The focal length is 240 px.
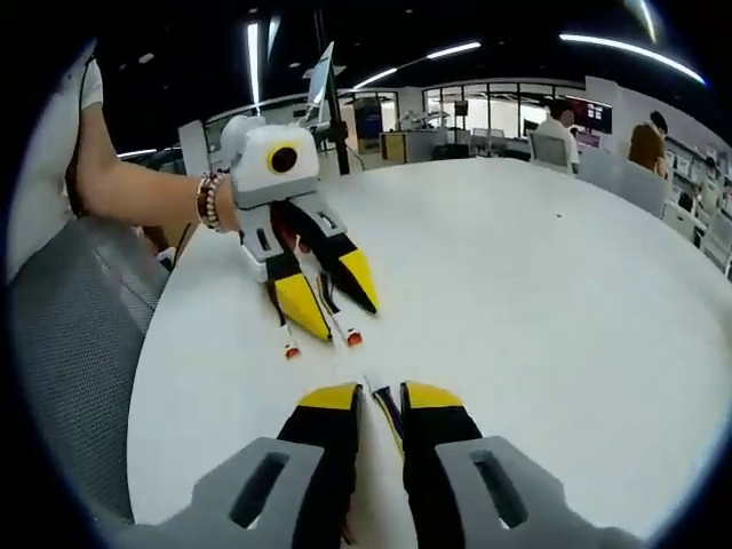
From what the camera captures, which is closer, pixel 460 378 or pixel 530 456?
pixel 530 456

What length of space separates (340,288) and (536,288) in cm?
17.2

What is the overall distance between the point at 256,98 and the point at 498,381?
6.472 m

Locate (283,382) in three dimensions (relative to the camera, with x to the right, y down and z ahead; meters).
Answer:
(-0.056, 0.064, 0.132)

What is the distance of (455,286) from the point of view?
0.192 metres

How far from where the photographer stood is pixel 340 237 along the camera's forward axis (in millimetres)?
192

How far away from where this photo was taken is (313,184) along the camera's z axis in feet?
0.677

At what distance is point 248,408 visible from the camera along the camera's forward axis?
4.55 inches

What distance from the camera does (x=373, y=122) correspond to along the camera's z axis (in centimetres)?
490.8

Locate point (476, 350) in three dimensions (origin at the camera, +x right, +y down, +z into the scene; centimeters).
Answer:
(6.4, 4.5, 13.9)

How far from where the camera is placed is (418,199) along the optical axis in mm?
387

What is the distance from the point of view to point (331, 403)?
0.089m

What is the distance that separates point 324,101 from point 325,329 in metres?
0.610

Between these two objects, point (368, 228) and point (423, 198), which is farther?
point (423, 198)

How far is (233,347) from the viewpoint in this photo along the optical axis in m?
0.157

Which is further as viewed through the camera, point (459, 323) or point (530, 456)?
point (459, 323)

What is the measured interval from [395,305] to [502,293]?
0.294 feet

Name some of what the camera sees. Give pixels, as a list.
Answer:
- thin dark wire (387, 414)
